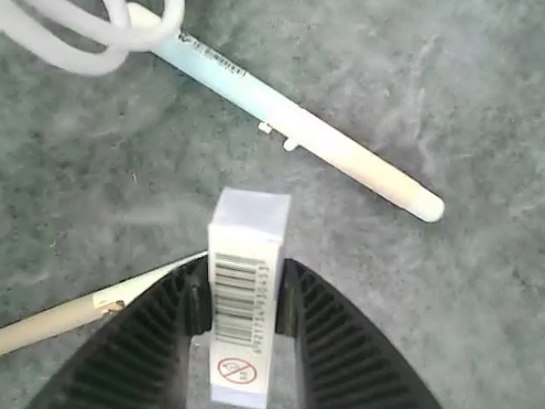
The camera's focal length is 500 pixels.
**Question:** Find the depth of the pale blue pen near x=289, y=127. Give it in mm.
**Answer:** It's 189 millimetres away.

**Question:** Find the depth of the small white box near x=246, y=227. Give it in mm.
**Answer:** It's 117 millimetres away.

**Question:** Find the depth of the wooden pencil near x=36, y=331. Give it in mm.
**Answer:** It's 213 millimetres away.

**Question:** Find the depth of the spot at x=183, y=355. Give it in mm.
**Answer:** It's 103 millimetres away.

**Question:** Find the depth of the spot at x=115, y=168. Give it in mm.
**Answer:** It's 200 millimetres away.

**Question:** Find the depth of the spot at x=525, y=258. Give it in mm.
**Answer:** It's 216 millimetres away.

